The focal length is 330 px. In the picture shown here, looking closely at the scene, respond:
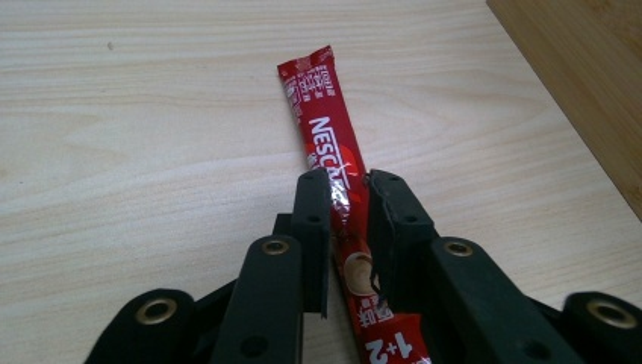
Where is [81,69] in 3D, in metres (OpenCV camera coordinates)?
(-0.110, -0.052, 0.149)

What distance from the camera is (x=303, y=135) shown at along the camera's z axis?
136 mm

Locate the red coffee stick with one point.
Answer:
[333,163]

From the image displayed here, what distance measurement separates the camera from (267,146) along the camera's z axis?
13.8cm

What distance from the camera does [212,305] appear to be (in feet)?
0.213

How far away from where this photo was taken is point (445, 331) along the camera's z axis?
0.212 feet

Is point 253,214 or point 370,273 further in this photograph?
point 253,214

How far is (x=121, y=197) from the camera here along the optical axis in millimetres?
121

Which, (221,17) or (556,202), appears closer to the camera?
(556,202)

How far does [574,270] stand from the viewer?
0.124 metres

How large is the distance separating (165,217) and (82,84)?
7.9 cm

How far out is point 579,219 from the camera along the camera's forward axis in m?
0.135

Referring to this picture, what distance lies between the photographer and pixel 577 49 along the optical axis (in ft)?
0.506

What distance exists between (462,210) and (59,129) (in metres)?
0.166

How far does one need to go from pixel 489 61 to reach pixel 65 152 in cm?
20.7

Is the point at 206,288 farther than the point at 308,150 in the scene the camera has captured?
No

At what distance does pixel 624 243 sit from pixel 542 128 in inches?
2.34

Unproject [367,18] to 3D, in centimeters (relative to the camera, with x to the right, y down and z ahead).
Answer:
(2.6, -9.3, 18.7)
